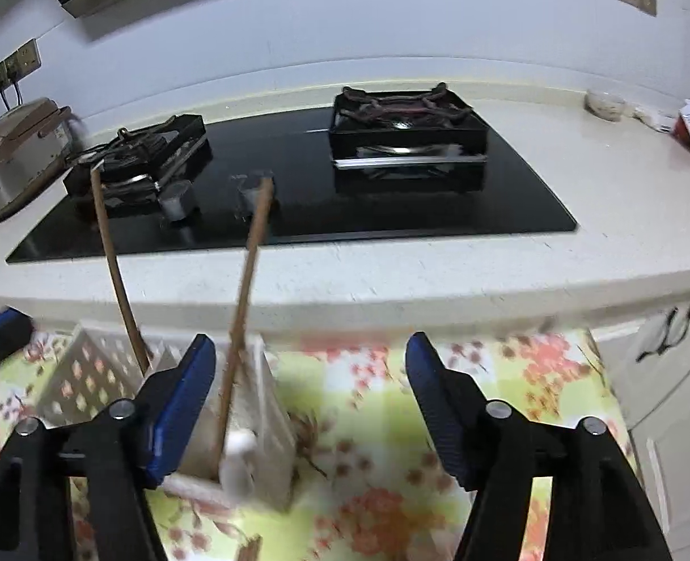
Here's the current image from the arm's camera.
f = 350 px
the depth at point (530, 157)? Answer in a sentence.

The camera is 0.444 m from point (530, 157).

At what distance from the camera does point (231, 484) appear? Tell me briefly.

0.158 m.

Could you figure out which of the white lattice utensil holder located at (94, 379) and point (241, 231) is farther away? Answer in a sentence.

Point (241, 231) is more distant.

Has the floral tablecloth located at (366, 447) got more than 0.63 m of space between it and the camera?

No.

